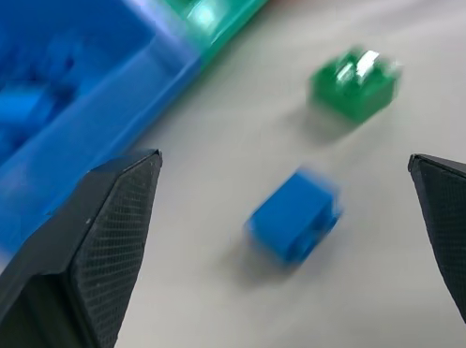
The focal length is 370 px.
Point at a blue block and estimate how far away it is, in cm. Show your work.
Position in the image: (294, 216)
Edge pixels: (266, 250), (326, 181)
Span in the image = sqrt((326 - 266)^2 + (250 - 181)^2) = 91 px
Physical span: about 3.6 cm
Distance from the camera = focal length * physical span / span in the image = 370 * 3.6 / 91 = 14.6 cm
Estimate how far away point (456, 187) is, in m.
0.08
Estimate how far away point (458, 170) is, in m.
0.08
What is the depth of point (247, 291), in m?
0.14
